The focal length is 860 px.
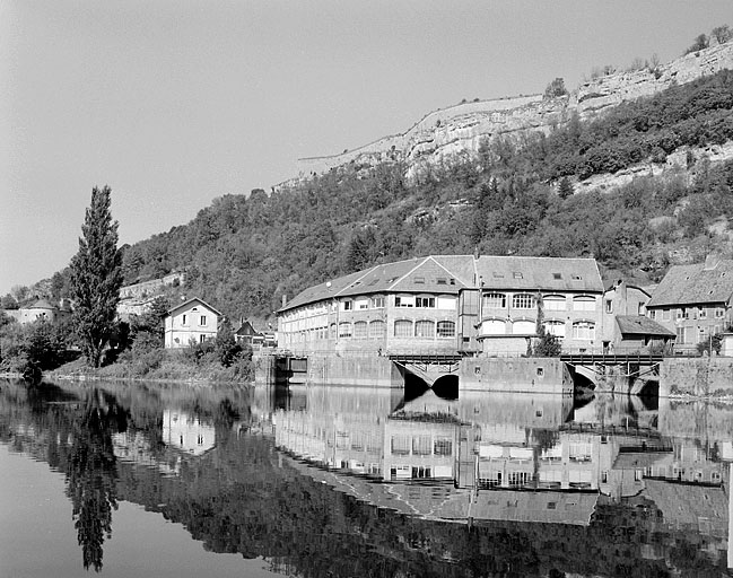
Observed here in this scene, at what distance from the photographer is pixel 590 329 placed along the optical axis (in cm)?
6494

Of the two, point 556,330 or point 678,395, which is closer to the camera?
point 678,395

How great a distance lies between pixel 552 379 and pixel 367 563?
42.6 m

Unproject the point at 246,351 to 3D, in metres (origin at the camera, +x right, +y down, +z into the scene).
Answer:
(-10.63, 5.57, 76.50)

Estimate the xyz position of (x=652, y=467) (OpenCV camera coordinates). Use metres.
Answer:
(8.58, 5.38, 25.86)

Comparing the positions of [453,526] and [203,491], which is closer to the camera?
[453,526]

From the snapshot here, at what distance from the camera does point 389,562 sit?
15.1 m

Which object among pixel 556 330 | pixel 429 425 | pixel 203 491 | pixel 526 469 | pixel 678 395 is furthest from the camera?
pixel 556 330

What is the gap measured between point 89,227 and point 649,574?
2748 inches

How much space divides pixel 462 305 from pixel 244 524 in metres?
48.3

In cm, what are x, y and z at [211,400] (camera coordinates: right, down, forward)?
(-977, 702, 5438)

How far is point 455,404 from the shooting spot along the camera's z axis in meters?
51.2

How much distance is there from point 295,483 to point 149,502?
4218mm

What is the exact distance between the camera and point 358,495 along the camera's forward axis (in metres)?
21.2

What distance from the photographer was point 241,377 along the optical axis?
7350 cm

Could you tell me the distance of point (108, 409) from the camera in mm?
44500

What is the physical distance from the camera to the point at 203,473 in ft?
77.7

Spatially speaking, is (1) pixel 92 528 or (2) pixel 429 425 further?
(2) pixel 429 425

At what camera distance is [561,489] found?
22016 millimetres

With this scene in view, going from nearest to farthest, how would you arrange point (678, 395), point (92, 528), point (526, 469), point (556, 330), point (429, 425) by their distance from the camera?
point (92, 528) → point (526, 469) → point (429, 425) → point (678, 395) → point (556, 330)

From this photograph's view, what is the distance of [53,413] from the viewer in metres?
40.6

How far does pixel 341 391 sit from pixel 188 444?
3211 cm

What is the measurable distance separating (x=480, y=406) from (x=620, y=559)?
32821mm
